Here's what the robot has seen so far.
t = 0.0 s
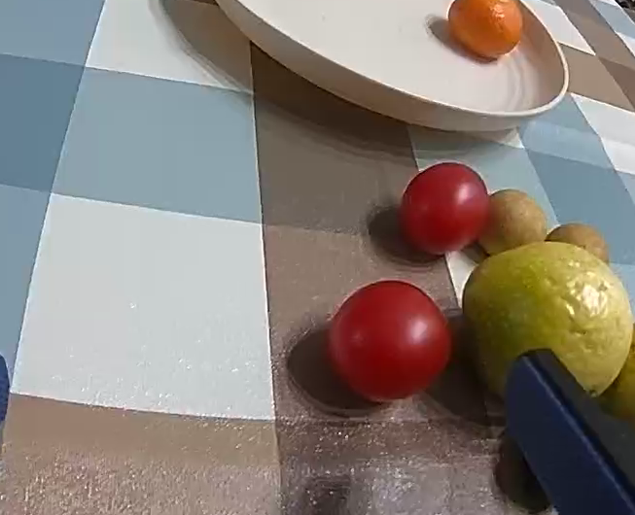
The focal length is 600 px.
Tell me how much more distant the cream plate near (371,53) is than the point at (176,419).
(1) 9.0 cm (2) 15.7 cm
(2)

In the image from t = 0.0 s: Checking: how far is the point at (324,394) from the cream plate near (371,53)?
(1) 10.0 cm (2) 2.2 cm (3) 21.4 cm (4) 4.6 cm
(3)

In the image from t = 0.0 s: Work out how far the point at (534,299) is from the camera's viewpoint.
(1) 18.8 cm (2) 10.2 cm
(1)

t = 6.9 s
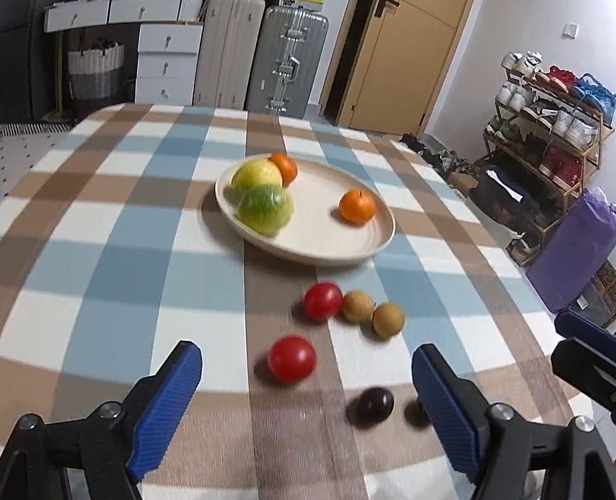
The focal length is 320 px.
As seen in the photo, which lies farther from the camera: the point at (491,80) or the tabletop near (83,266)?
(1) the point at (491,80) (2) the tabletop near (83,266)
(1)

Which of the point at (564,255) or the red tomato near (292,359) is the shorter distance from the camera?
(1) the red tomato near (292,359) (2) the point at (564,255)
(1)

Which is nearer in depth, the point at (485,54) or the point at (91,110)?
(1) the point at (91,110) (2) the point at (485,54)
(1)

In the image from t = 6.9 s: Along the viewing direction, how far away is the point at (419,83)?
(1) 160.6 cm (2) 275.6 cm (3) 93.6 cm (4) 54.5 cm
(2)

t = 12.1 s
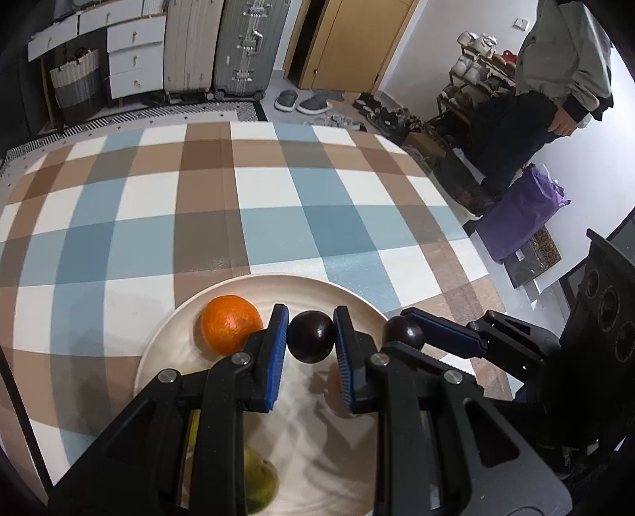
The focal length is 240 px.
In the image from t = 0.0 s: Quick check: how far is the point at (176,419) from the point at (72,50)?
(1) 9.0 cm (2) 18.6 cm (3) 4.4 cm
(2)

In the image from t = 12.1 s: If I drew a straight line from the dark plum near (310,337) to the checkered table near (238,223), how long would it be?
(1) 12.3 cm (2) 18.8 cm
(2)

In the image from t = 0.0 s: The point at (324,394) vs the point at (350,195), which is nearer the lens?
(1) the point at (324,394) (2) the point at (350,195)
(1)

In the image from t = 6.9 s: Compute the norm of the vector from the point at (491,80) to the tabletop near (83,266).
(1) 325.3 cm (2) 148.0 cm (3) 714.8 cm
(1)

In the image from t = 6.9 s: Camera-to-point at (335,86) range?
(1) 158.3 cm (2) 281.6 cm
(2)

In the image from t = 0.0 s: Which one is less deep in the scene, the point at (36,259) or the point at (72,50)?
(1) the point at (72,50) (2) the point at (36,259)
(2)

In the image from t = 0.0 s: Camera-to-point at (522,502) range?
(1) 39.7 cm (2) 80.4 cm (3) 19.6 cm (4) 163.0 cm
(3)

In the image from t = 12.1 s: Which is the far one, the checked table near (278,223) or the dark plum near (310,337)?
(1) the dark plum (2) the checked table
(2)

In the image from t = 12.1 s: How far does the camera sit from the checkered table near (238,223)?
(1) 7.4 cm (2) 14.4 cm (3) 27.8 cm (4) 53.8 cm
(3)

